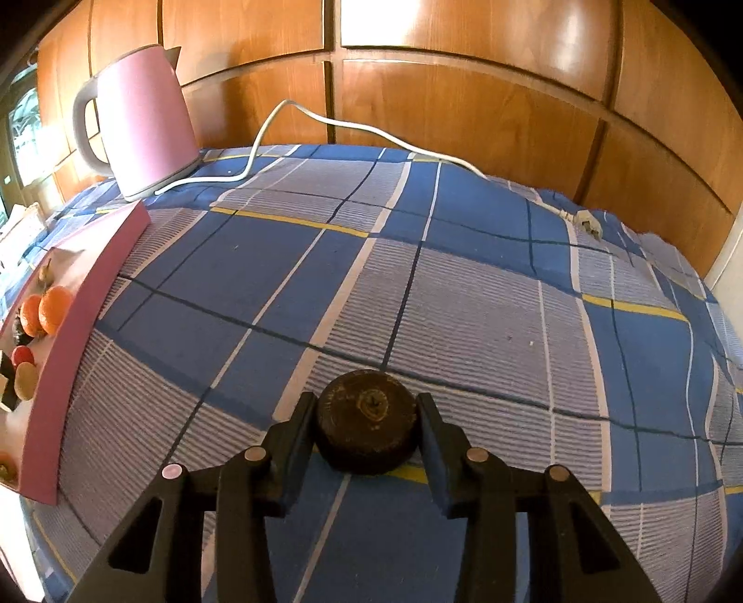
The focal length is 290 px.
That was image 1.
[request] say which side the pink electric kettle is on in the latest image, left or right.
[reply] Left
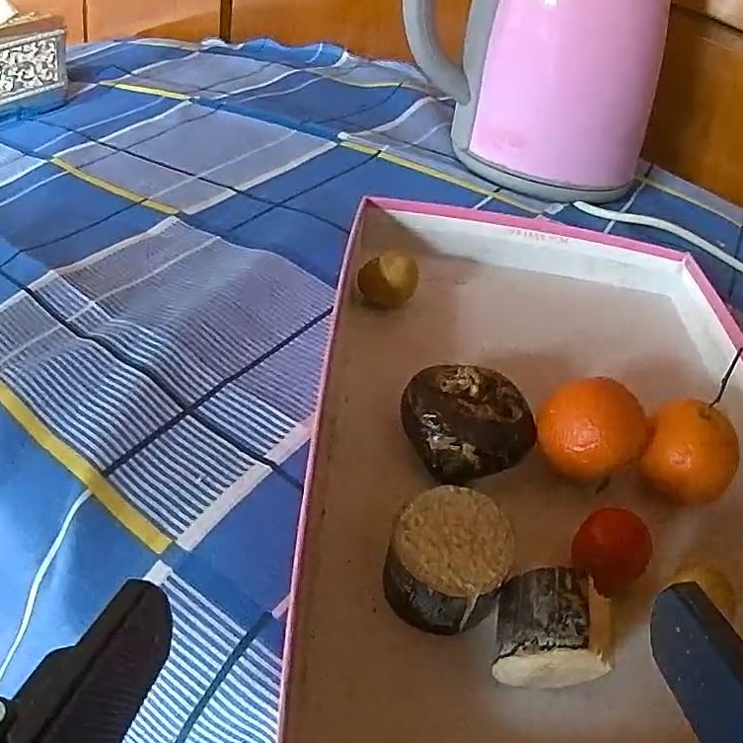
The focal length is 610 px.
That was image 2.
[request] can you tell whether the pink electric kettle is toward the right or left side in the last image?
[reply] Right
